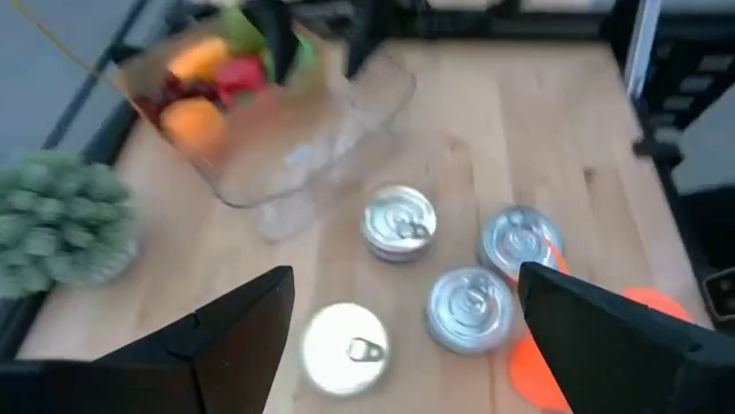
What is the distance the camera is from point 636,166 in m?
0.484

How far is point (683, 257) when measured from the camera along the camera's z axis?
1.376 feet

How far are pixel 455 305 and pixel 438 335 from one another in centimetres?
3.4

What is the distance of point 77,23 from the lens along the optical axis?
199.3 cm

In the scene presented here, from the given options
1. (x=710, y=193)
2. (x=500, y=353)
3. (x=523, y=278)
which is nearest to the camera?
(x=523, y=278)

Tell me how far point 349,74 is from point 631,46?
47.6 cm

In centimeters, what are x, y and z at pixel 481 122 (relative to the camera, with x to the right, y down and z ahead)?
(15.9, -12.6, 53.1)

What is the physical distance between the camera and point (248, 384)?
3.04 inches

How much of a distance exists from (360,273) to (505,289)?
0.515ft

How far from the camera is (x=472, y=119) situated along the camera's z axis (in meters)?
0.534

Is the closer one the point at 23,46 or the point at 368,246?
the point at 368,246

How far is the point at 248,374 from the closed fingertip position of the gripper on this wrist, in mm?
50

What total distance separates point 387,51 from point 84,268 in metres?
0.511

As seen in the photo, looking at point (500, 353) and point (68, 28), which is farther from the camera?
point (68, 28)

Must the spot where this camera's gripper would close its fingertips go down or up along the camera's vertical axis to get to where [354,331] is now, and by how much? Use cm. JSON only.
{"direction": "down", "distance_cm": 9.5}

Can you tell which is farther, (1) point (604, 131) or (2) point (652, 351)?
(1) point (604, 131)

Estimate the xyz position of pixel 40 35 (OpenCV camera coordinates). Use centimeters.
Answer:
(-174.6, -92.8, 195.0)

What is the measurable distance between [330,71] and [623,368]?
1.769 feet

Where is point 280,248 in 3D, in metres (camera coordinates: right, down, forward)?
(-0.107, 0.046, 0.443)

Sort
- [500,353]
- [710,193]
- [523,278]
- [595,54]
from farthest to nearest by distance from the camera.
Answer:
[595,54] → [710,193] → [500,353] → [523,278]

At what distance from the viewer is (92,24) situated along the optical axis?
6.509 feet

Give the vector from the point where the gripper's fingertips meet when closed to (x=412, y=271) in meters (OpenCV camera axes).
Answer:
(0.038, 0.051, 0.313)

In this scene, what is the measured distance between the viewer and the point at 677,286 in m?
0.402

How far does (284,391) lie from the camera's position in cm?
36.4

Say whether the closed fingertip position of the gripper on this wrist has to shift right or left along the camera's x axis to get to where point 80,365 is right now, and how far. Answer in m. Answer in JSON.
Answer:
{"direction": "left", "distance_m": 0.041}

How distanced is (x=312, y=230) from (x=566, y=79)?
0.451 meters

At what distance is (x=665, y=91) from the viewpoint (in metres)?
0.661
